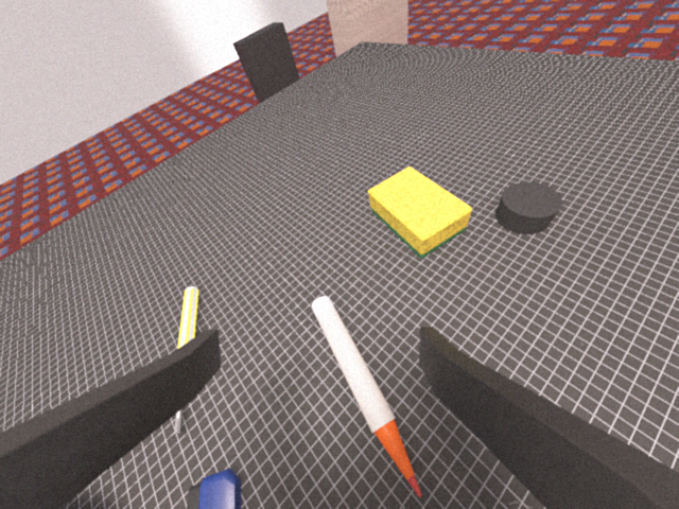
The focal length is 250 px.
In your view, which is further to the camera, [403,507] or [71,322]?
[71,322]

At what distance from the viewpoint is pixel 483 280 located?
8.15 inches

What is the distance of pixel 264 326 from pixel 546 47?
2753 millimetres

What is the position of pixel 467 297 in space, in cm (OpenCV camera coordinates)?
(10.5, 3.5, 20.2)

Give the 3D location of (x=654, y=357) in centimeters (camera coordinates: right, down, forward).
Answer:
(19.9, 6.5, 15.5)

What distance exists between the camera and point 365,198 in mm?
294

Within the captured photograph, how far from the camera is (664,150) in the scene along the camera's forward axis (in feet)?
0.794

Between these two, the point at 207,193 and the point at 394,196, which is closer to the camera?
the point at 394,196

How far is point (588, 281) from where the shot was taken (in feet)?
0.620

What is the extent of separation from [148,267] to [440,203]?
348 millimetres

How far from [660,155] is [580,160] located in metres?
0.063

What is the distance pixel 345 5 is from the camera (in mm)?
741

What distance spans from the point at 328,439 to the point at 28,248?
1.838ft

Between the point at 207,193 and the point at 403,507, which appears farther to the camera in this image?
the point at 207,193

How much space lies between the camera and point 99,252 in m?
0.347

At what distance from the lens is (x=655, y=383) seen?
14.9cm

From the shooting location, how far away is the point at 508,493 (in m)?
0.136

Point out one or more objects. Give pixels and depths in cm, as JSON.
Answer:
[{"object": "cap", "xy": [527, 208], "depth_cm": 21.1}, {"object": "screwdriver", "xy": [187, 331], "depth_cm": 22.7}, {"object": "sponge", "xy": [419, 211], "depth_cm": 22.4}, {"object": "marker", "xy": [364, 386], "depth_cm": 16.6}]
